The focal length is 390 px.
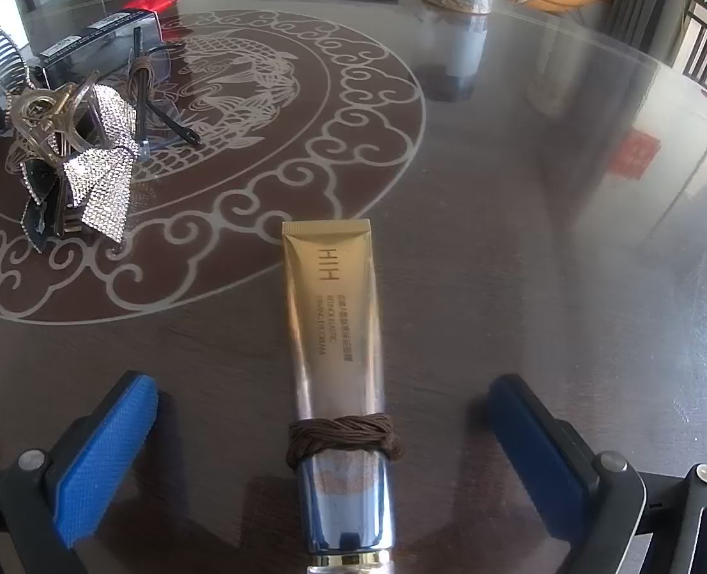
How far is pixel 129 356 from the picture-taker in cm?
11.5

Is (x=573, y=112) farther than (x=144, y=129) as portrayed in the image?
Yes

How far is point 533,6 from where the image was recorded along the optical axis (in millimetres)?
1294

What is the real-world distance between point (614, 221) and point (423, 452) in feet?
0.493

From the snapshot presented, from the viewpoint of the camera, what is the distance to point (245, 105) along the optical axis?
196mm

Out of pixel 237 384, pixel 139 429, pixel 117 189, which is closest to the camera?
pixel 139 429

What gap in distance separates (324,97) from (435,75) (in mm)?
83

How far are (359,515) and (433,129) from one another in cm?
18.0

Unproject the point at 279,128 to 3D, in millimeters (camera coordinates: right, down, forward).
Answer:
(-36, -79, 184)

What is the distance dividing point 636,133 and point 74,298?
0.360 metres

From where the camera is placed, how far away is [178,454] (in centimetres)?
10.1

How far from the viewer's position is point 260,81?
21.1cm

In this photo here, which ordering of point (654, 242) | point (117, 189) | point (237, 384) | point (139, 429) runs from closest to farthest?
1. point (139, 429)
2. point (237, 384)
3. point (117, 189)
4. point (654, 242)

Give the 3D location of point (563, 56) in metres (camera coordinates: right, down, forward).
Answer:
(0.207, -0.213, 0.289)

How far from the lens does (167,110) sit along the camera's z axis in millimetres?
191

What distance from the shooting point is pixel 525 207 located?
0.165 meters

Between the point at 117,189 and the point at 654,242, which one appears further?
the point at 654,242

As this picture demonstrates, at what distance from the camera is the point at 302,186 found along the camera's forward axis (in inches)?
6.38

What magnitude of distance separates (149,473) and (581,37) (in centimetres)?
54.4

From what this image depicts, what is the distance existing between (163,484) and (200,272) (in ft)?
0.249

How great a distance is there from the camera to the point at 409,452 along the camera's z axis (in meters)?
0.108

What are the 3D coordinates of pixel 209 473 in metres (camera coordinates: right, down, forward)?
(-0.040, 0.055, 0.099)
